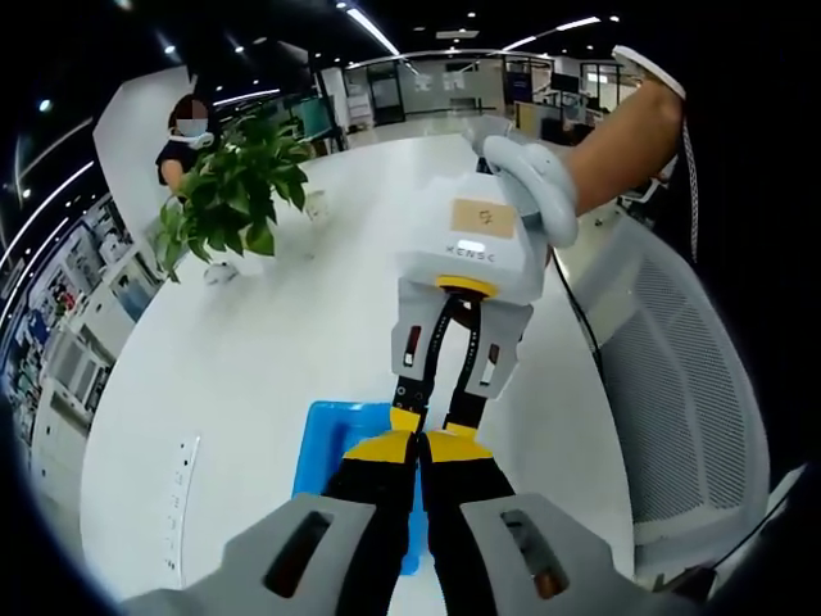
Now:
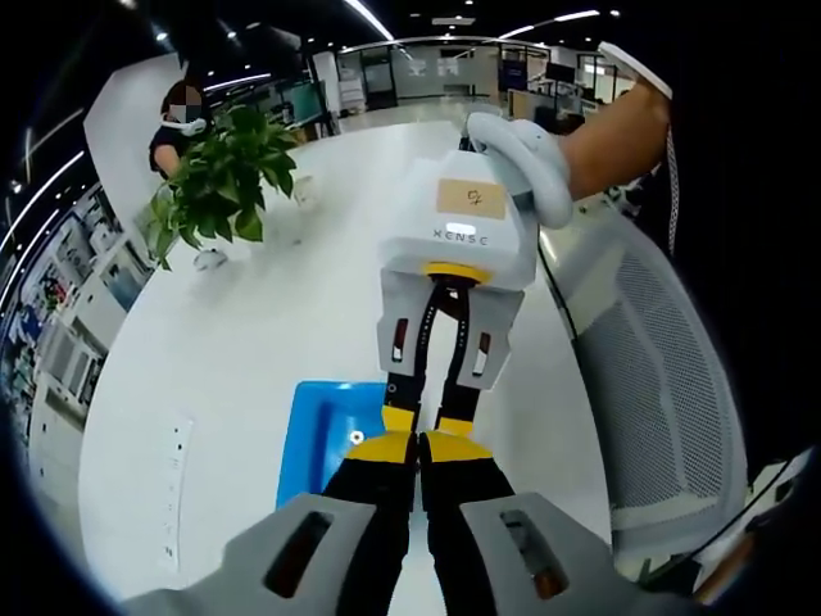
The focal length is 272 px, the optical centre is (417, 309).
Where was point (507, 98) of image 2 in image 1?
[513, 110]
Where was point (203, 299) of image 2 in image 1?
[213, 313]
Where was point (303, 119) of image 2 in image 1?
[313, 134]
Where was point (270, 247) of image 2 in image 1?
[281, 261]
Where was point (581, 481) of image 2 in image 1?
[605, 497]
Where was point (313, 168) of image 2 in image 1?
[324, 183]
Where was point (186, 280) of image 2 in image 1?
[196, 293]
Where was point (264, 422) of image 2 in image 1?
[276, 441]
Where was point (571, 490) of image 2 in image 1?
[594, 506]
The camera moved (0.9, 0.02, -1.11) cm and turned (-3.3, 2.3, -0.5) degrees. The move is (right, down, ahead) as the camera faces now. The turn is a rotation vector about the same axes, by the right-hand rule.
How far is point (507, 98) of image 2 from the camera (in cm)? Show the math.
Same point in image 1: (513, 110)
Lens distortion: too large to triangulate
Estimated depth ≈ 411.2 cm
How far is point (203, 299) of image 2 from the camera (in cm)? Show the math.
Same point in image 1: (213, 313)
Lens distortion: too large to triangulate
Estimated depth ≈ 47.8 cm
